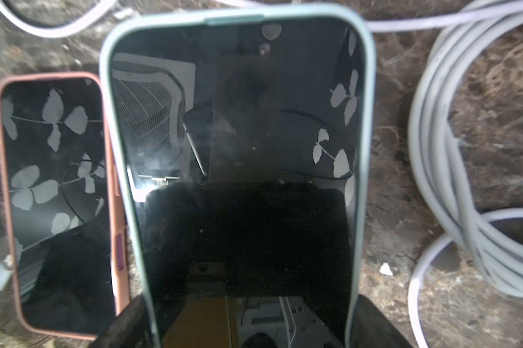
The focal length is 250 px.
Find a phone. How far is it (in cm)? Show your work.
Pixel: (64, 208)
Edges: (48, 73), (78, 337)
Size in pixels = √((78 − 48)² + (337 − 73)²) = 266 px
Real size ≈ 15.5 cm
Distance from the camera = focal length × real size / size in pixels = 250 × 15.5 / 266 = 14.6 cm
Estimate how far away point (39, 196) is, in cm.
15.2
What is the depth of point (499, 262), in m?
0.111
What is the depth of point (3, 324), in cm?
17.7
